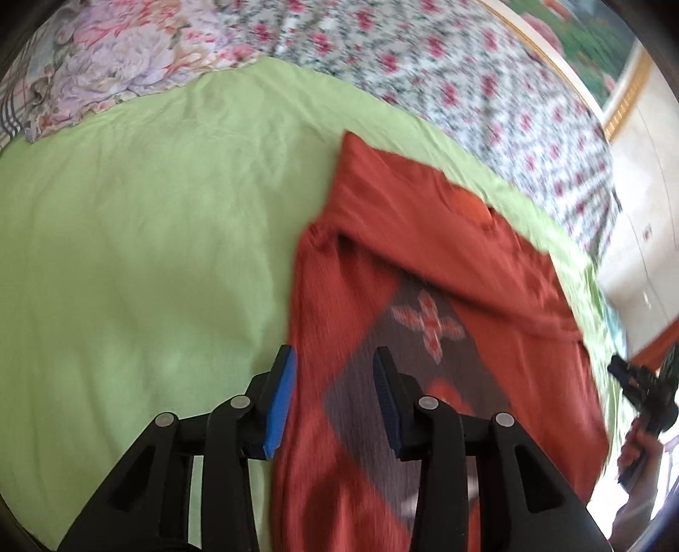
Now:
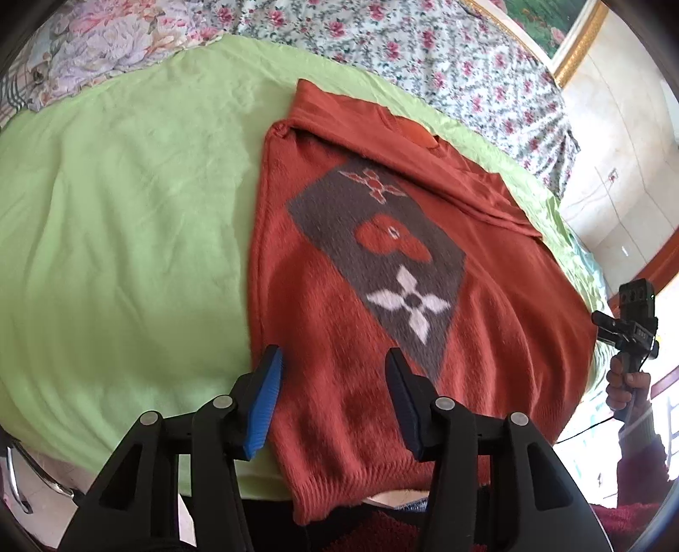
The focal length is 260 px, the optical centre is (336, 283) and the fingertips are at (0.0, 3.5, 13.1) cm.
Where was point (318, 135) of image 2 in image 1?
[368, 248]
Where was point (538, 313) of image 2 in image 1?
[565, 451]
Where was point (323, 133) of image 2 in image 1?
[375, 246]
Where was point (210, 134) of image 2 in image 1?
[222, 234]
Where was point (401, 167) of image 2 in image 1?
[462, 288]
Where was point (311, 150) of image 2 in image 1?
[357, 270]
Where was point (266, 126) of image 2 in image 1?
[300, 222]
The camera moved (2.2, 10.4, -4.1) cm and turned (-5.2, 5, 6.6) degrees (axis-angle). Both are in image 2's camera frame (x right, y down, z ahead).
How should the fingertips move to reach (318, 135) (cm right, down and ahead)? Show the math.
Match in image 1: (368, 248)
Lens distortion: too large to triangulate
Estimated depth ~ 24.4 cm
Right of the camera ~ -1.9 cm
Down from the camera ~ -15.7 cm
Offset = (right, down, depth) - fingertips = (-1.9, -15.7, 24.4) - (0.0, 3.5, 13.1) = (-1.9, -19.2, 11.3) cm
Between the fingers? no
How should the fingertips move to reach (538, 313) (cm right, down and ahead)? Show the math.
Match in image 1: (565, 451)
Lens distortion: too large to triangulate
Estimated depth ~ 23.0 cm
Right of the camera ~ 23.1 cm
Down from the camera ~ 3.5 cm
Offset = (right, down, depth) - fingertips = (23.1, 3.5, 23.0) - (0.0, 3.5, 13.1) = (23.1, 0.0, 9.9) cm
Between the fingers? no
